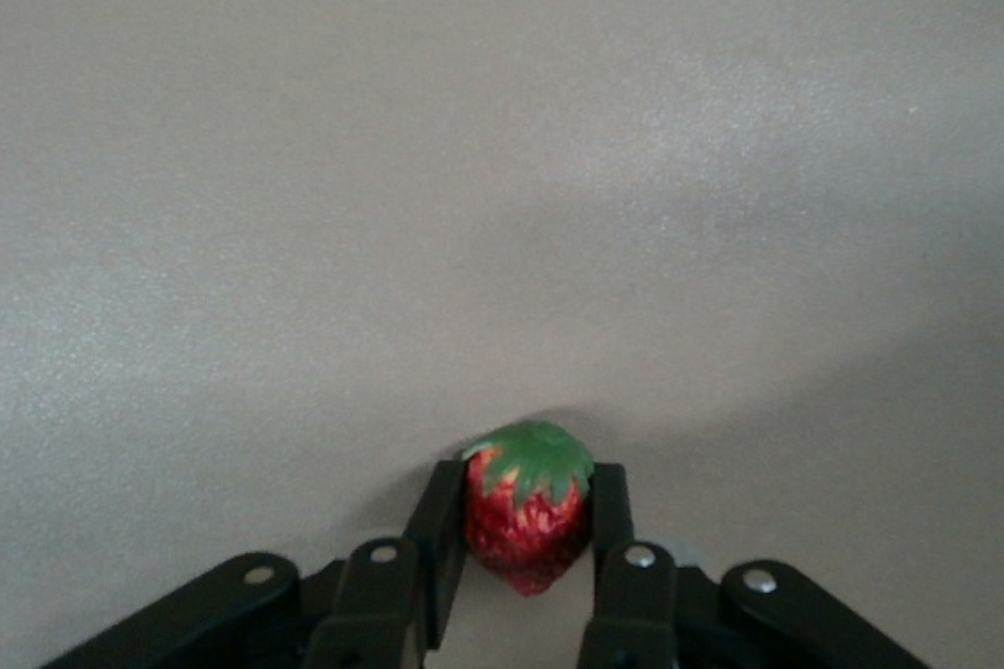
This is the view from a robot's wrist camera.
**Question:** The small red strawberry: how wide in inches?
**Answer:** About 1.0 in across.

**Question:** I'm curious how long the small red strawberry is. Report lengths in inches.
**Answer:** Around 1.4 in, longest side.

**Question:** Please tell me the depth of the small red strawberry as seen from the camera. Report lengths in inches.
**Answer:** That's 5.7 in.

